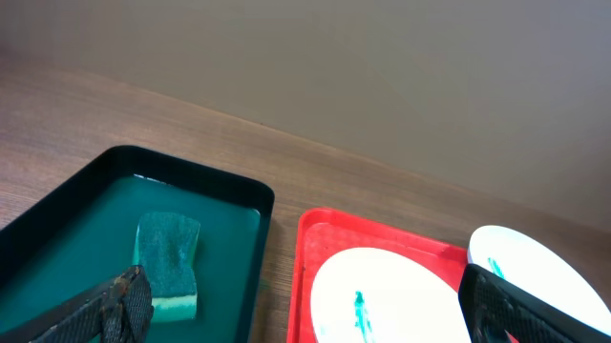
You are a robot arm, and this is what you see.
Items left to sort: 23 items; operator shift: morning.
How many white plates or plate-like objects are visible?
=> Two white plate-like objects are visible.
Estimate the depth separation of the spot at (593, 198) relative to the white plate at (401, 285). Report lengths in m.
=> 0.349 m
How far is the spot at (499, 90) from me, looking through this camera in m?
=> 0.576 m
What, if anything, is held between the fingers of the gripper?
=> Nothing is visibly held between the fingers of the gripper.
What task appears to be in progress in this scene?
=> The task appears to be sorting or arranging items on a table.
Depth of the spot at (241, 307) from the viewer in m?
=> 0.267 m
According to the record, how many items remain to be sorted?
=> 23 items
